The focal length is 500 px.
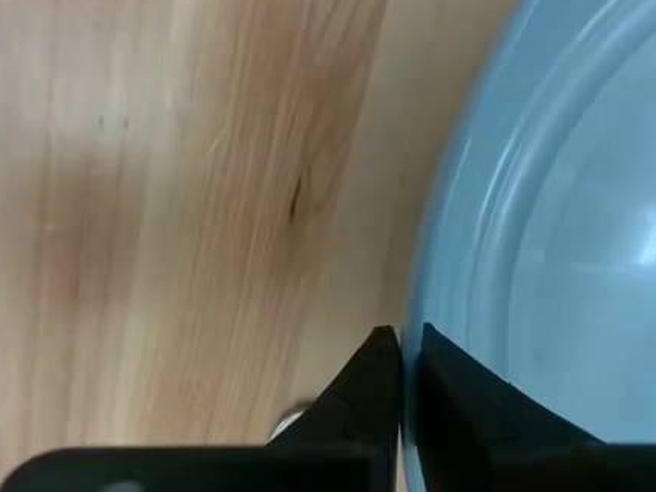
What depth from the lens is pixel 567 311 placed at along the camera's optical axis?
125 mm

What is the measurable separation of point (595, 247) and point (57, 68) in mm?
128

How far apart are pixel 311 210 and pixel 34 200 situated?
0.060 meters

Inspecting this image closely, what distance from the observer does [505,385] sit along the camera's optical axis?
0.074m

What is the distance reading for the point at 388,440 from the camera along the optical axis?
61 mm

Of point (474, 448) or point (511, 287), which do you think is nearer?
point (474, 448)

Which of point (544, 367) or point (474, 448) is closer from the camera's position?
point (474, 448)

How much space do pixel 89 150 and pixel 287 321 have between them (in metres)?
0.060

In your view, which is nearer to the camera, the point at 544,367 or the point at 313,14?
the point at 313,14

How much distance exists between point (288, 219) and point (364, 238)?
0.064 feet

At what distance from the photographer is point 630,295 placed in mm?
125

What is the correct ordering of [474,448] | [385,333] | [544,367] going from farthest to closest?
[544,367] → [385,333] → [474,448]

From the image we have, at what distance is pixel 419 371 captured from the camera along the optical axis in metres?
0.088

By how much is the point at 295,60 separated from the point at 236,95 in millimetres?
15

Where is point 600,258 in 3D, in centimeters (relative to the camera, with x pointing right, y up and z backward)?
(6.9, -0.3, -12.2)

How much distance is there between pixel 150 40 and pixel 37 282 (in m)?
0.059

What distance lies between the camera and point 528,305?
0.123 meters

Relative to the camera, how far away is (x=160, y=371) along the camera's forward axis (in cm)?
12.7

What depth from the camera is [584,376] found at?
5.10 inches

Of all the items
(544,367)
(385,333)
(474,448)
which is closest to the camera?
(474,448)

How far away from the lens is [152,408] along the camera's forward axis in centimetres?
12.9

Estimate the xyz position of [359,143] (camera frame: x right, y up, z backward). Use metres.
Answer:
(0.008, 0.024, -0.117)

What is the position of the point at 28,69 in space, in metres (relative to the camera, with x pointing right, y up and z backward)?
(-0.060, 0.035, -0.103)
